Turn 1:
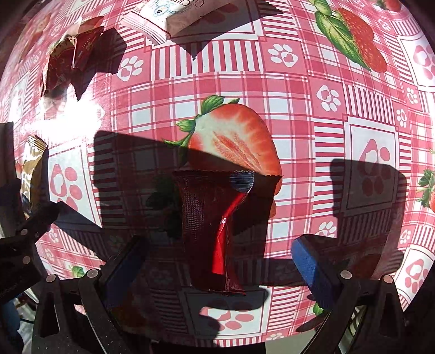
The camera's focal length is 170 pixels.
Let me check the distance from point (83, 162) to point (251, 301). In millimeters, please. Estimated: 181 millimetres.
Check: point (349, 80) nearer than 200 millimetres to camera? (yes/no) yes
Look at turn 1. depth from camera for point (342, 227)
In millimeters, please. Its depth is about 109 millimetres.
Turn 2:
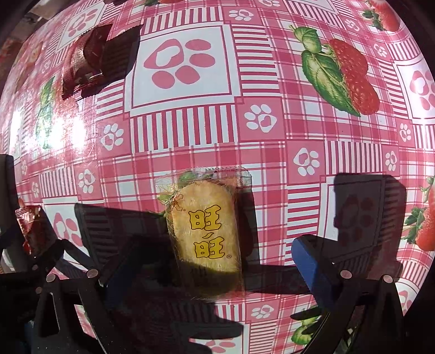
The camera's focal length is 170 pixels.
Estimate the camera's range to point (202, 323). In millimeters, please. 112 millimetres from the camera.
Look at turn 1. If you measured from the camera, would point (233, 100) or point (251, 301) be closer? Point (233, 100), by the look of it.
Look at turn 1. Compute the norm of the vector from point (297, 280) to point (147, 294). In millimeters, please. Somewhere around 137 millimetres.
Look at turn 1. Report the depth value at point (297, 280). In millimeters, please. Its depth is about 120 millimetres.
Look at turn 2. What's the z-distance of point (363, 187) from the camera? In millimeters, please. Its depth is about 100 millimetres.
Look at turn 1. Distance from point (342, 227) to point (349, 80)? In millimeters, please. It's about 117 millimetres.
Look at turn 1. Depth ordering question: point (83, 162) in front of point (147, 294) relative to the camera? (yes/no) yes
